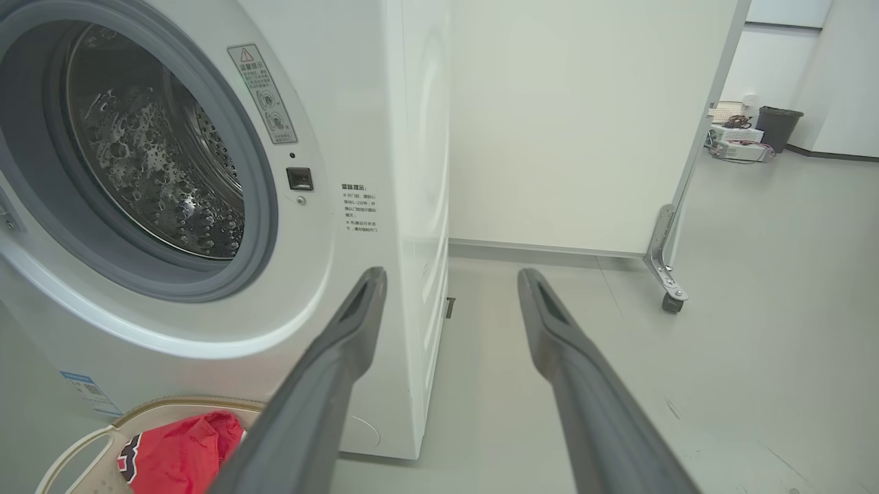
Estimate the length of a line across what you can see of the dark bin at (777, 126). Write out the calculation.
Physical span ≈ 27.0 cm
Opposite edges: (759, 116), (791, 134)
Span in the image = √((791 - 759)² + (134 - 116)²) = 37 px
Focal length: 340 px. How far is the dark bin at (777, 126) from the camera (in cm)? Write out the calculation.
Distance = focal length · physical span / span in the image = 340 · 27.0 / 37 = 248.1 cm
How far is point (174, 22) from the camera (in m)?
0.247
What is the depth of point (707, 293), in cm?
89.0
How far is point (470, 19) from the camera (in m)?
0.687
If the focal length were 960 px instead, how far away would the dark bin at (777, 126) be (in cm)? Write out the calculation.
Distance = focal length · physical span / span in the image = 960 · 27.0 / 37 = 700.5 cm
